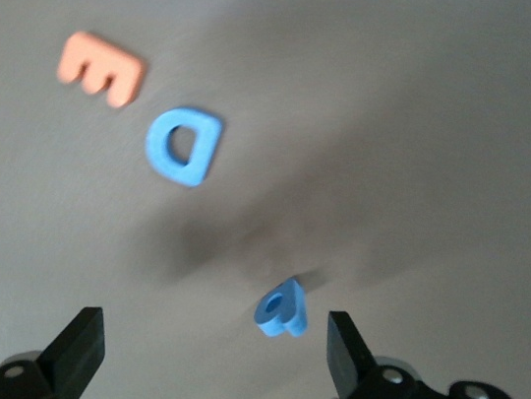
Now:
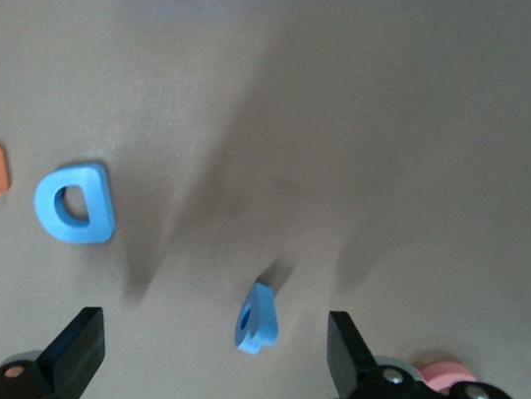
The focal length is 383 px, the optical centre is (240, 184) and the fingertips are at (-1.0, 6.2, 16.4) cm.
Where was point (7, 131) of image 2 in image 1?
[156, 53]
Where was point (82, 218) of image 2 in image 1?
[182, 158]
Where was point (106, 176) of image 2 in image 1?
[220, 134]
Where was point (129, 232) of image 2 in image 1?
[210, 190]
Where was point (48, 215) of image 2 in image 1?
[156, 142]
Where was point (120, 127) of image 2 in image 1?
[248, 97]
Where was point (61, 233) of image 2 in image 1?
[157, 163]
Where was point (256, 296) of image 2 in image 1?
[292, 288]
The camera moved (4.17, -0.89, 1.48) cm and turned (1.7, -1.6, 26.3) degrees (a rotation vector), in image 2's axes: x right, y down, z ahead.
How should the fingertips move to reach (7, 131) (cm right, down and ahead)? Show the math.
In image 1: (156, 53)
Lens distortion: small
Corrected for the turn = (156, 53) rotated by (-1.7, 1.6, -26.3) degrees = (121, 114)
Disparity in x = 121 - 7 = 114 px
Pixels from centre = 121 - 240 = -119 px
Depth = (focal length · move right - pixels from centre · move ahead) / disparity = (383 · 4.17 - (-119) · 1.48) / 114 = (1597.11 - (-176.12)) / 114 = 1773.23 / 114 = 15.6 cm
Right of the camera = (x - centre x) · depth / focal length = (7 - 240) · 15.6 / 383 = -9.5 cm
Down from the camera = (y - centre y) · depth / focal length = (131 - 184) · 15.6 / 383 = -2.2 cm
Offset = (right, down, depth) - fingertips = (-9.5, -2.2, 15.6) - (-1.0, 6.2, 16.4) = (-8.5, -8.4, -0.8) cm
Is that point where the fingertips would close? no
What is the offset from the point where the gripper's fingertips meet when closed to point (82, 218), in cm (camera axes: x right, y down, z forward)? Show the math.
In image 1: (182, 158)
Lens distortion: small
Corrected for the turn = (182, 158) rotated by (-1.7, 1.6, -26.3) degrees = (190, 195)
Disparity in x = 190 - 82 = 108 px
Pixels from centre = 190 - 240 = -50 px
Depth = (focal length · move right - pixels from centre · move ahead) / disparity = (383 · 4.17 - (-50) · 1.48) / 108 = (1597.11 - (-74)) / 108 = 1671.11 / 108 = 15.5 cm
Right of the camera = (x - centre x) · depth / focal length = (82 - 240) · 15.5 / 383 = -6.4 cm
Down from the camera = (y - centre y) · depth / focal length = (218 - 184) · 15.5 / 383 = 1.4 cm
Offset = (right, down, depth) - fingertips = (-6.4, 1.4, 15.5) - (-1.0, 6.2, 16.4) = (-5.4, -4.8, -0.9) cm
Is that point where the fingertips would close? no
